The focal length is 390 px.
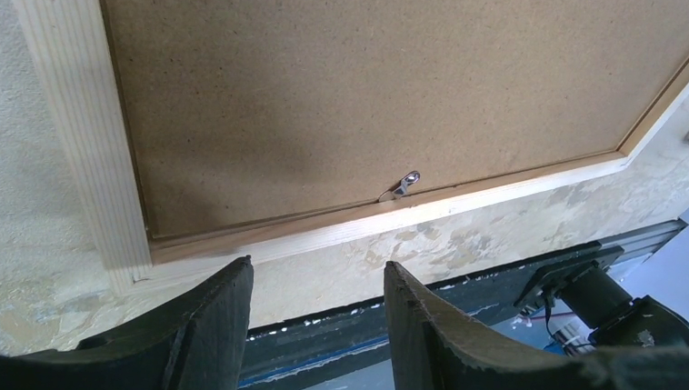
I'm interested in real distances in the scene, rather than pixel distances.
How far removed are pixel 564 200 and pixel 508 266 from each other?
0.098m

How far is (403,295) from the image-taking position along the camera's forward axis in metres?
0.105

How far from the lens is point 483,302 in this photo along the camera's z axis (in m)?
0.430

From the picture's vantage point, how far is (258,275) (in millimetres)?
204

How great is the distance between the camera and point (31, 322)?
0.155 metres

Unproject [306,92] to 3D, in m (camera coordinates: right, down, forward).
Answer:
(-0.013, -0.034, 0.130)

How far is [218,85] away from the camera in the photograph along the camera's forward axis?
115 millimetres

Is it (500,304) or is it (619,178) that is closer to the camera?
(619,178)

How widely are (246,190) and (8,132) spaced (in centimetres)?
7.1

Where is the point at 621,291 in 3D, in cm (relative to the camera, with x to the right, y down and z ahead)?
(33.4, 11.6, 46.8)

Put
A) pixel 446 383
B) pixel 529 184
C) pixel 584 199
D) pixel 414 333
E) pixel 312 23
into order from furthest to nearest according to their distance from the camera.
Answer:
pixel 584 199 > pixel 529 184 > pixel 312 23 > pixel 414 333 > pixel 446 383

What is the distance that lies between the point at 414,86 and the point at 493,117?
5.6 cm

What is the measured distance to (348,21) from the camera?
0.120 metres

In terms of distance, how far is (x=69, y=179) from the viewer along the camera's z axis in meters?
0.123

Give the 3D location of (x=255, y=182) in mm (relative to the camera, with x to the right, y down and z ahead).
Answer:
(-33, -5, 146)

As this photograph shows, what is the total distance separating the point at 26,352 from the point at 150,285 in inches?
3.06

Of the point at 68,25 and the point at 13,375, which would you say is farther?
the point at 68,25

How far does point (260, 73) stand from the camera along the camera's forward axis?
11.8 centimetres

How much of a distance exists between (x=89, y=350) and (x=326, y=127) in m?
0.101

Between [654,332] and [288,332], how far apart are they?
0.403 meters

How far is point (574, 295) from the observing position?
484 millimetres

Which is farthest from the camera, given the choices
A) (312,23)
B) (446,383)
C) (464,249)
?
(464,249)

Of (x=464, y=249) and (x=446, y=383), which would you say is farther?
(x=464, y=249)
